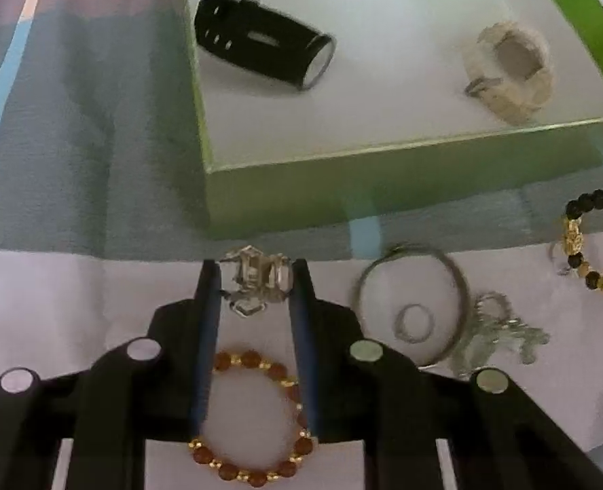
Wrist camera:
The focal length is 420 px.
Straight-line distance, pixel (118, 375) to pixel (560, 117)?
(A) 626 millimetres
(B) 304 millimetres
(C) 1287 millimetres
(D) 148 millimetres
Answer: (B) 304 millimetres
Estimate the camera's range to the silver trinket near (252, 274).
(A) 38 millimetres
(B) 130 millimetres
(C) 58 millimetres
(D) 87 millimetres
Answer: (B) 130 millimetres
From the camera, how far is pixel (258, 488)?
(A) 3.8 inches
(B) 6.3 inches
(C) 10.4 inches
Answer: (B) 6.3 inches
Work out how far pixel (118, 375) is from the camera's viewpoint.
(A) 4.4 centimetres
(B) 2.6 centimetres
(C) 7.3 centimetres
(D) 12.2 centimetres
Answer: (C) 7.3 centimetres
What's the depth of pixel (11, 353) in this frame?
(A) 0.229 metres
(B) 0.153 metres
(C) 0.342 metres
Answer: (B) 0.153 metres
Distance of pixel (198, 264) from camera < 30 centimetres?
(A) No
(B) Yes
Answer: (B) Yes
